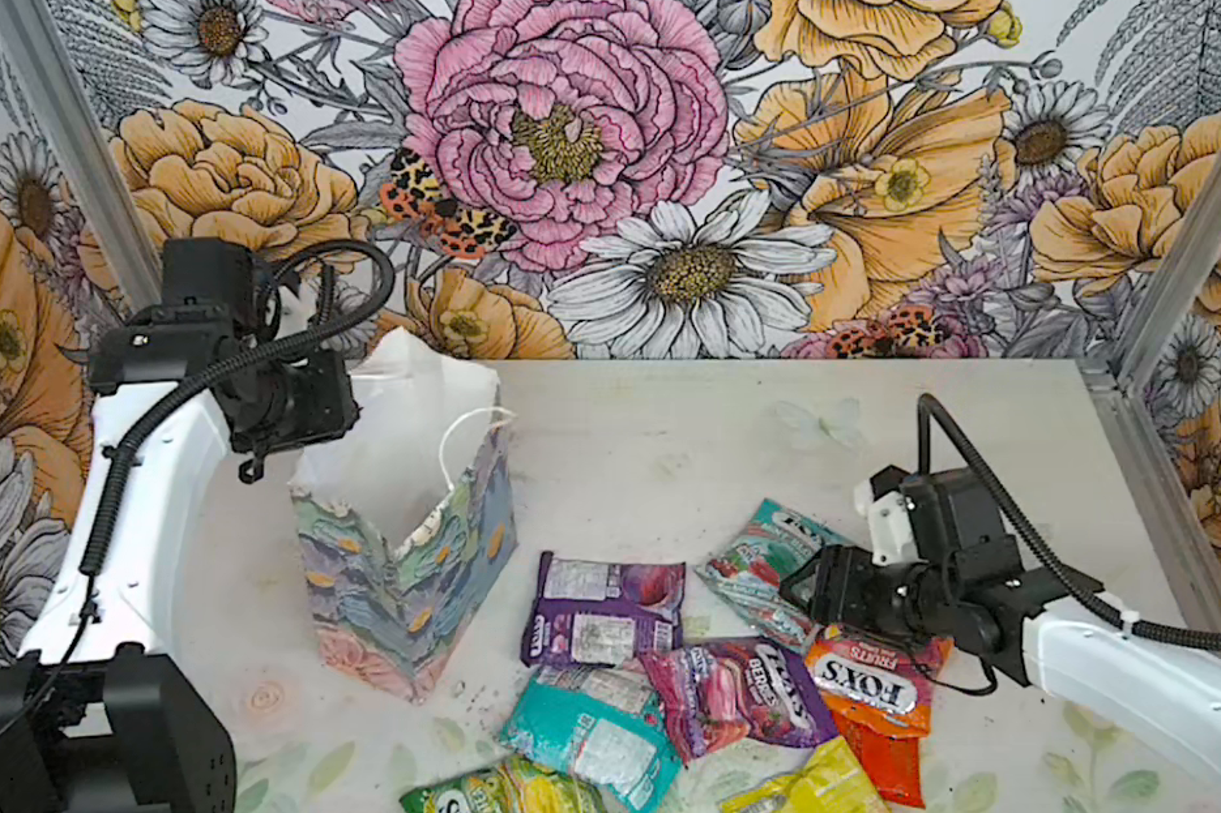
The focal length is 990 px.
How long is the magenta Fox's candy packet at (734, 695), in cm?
16.4
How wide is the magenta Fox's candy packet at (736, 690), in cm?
10.0
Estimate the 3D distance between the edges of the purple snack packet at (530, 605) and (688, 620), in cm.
16.0
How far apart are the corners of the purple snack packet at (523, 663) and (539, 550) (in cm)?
12.9
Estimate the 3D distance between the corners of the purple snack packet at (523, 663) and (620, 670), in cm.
9.5
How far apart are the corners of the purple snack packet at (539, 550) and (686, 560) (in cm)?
15.3
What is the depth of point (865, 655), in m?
0.954
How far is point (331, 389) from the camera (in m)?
0.763
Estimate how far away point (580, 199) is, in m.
1.092
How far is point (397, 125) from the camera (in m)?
1.027
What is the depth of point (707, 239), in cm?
113.2
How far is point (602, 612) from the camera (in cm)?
98.2
